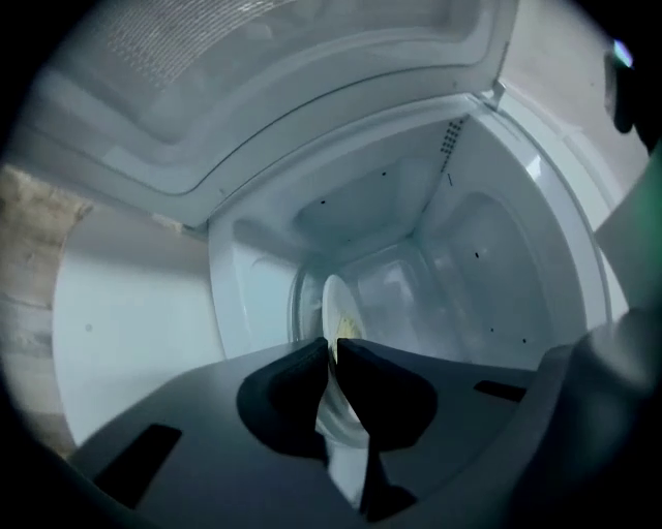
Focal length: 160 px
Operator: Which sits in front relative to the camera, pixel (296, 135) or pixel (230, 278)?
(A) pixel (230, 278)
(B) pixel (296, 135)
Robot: (B) pixel (296, 135)
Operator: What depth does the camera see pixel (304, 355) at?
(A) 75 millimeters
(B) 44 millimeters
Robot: (A) 75 millimeters
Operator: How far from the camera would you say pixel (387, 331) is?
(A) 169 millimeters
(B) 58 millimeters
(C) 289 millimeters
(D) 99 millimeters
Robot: (C) 289 millimeters
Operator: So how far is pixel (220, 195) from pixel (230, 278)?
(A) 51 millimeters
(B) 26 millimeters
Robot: (A) 51 millimeters
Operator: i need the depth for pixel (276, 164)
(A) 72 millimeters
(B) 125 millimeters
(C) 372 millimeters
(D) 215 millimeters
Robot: (A) 72 millimeters
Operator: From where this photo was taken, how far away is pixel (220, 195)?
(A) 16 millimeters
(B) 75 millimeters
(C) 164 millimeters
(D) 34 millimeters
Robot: (B) 75 millimeters
